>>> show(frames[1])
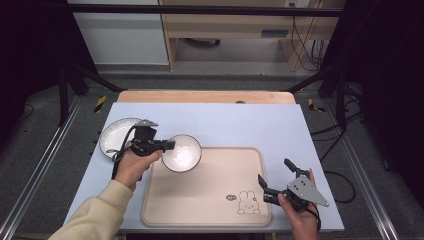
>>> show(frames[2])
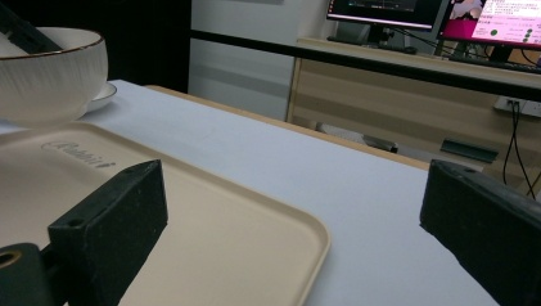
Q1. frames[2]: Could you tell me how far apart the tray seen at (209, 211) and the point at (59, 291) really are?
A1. Around 206 millimeters.

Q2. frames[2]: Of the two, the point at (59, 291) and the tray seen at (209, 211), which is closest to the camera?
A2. Pretty sure it's the point at (59, 291).

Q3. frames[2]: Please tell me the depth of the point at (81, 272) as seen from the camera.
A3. It's 56 millimeters away.

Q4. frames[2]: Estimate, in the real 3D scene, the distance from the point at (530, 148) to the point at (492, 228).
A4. The distance is about 1435 millimeters.

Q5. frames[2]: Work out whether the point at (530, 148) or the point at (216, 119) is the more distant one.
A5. The point at (530, 148) is further away.

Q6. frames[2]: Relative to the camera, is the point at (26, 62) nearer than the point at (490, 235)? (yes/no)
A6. No.

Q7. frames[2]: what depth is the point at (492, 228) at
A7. Somewhere near 68 millimeters.

